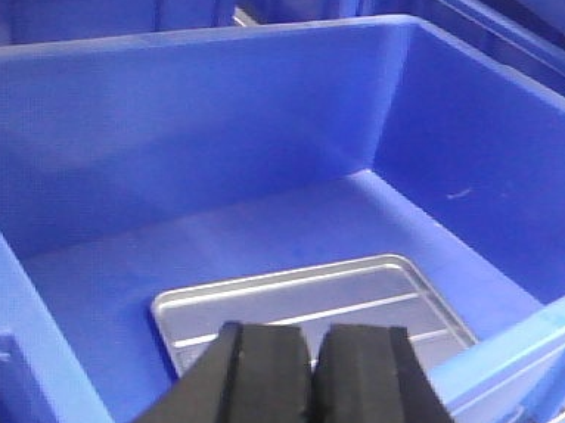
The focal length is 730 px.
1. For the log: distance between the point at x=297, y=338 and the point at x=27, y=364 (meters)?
0.192 meters.
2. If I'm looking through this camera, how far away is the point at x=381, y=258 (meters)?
0.633 meters.
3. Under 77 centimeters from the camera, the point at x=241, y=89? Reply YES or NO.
YES.
